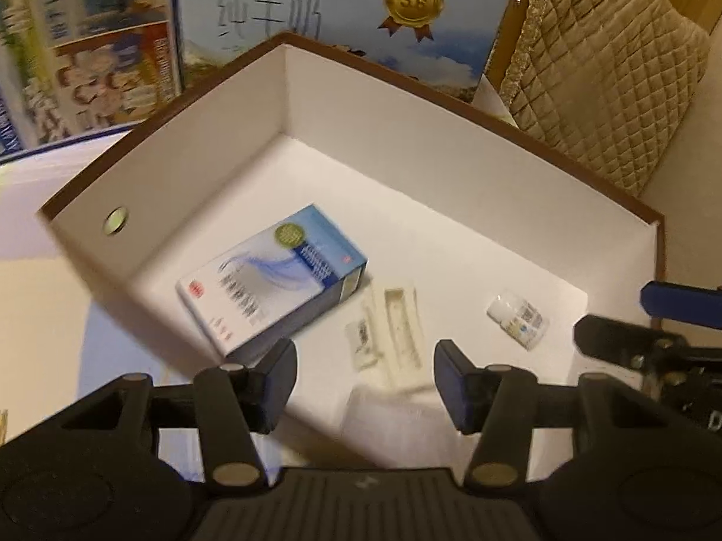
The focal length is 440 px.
The distance separating the small white bottle located at (517, 318) and the cream plastic tray located at (392, 332) is roughly 98 millimeters.
The small white bottle located at (517, 318) measures 29 millimeters across.
The z-distance from the camera to the blue-and-white medicine carton located at (272, 279) is 283 millimeters.
Measured from the camera, the small white bottle located at (517, 318) is 313 millimeters away.
